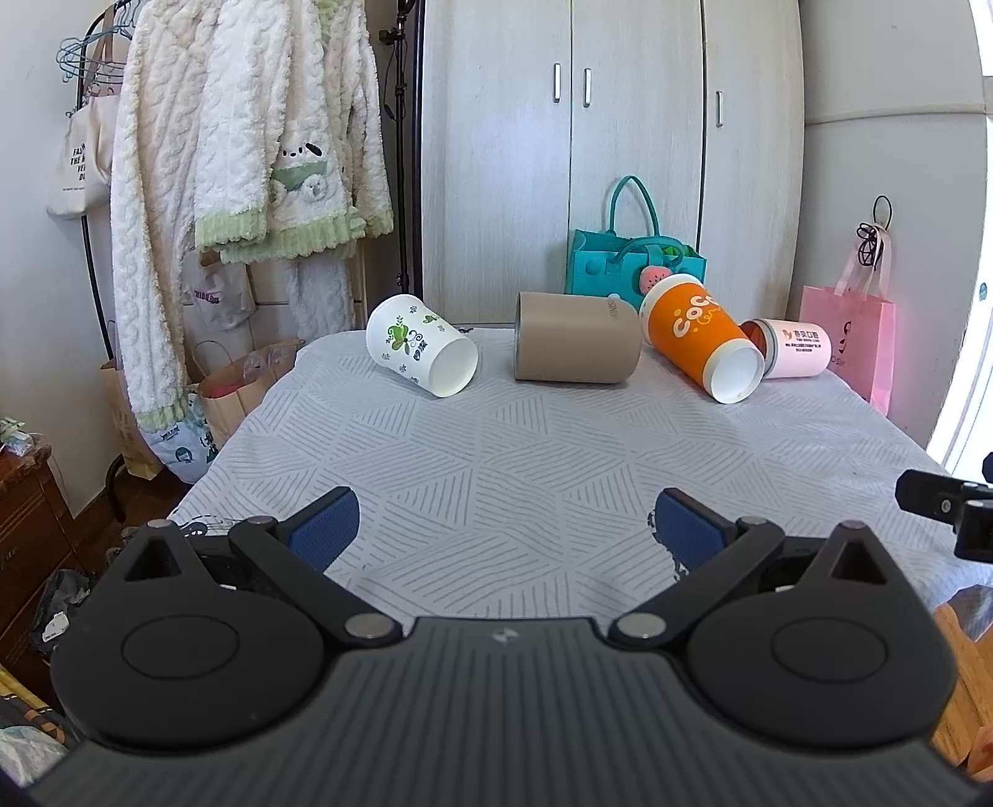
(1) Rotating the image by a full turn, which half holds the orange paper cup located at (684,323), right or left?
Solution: Right.
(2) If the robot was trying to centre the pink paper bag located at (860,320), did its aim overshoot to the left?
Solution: Yes.
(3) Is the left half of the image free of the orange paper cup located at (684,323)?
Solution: Yes.
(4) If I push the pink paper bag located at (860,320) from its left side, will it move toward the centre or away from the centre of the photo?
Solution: Away from the centre.
